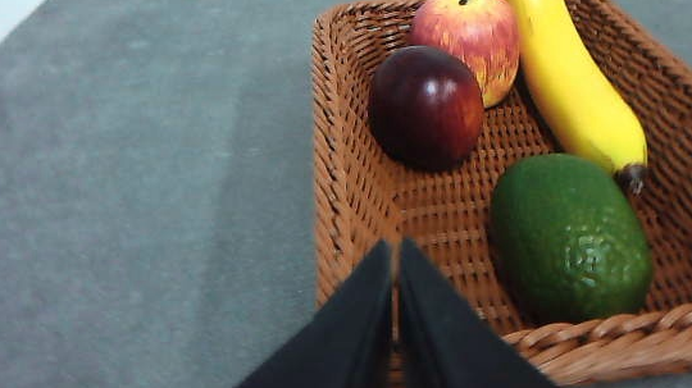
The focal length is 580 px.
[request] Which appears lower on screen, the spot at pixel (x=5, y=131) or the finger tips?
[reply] In the 2D image, the finger tips appear lower than the spot at pixel (x=5, y=131).
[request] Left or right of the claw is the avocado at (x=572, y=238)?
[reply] Right, as far as I can tell.
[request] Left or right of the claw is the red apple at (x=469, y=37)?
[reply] Right, as far as I can tell.
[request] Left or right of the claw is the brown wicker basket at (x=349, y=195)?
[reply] Left, as far as I can tell.
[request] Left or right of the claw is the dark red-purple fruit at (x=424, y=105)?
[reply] Right, as far as I can tell.
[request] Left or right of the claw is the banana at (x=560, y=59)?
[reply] Right, as far as I can tell.
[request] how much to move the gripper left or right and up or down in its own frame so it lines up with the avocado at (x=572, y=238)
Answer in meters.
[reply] In gripper coordinates, pointing the fingers straight at the avocado at (x=572, y=238) calls for a shift of 0.065 m to the right and 0.047 m down.
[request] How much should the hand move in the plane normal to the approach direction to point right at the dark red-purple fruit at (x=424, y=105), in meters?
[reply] Move 0.014 m to the right and 0.028 m down.
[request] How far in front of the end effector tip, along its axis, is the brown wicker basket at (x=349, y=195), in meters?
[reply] 0.106 m from the fingertips.
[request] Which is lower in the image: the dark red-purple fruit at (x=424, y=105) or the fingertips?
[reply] In the image, the fingertips appear lower than the dark red-purple fruit at (x=424, y=105).
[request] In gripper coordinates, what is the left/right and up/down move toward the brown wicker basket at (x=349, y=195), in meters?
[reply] The in-plane displacement from the gripper axis to the brown wicker basket at (x=349, y=195) amounts to 0.020 m to the left and 0.042 m down.
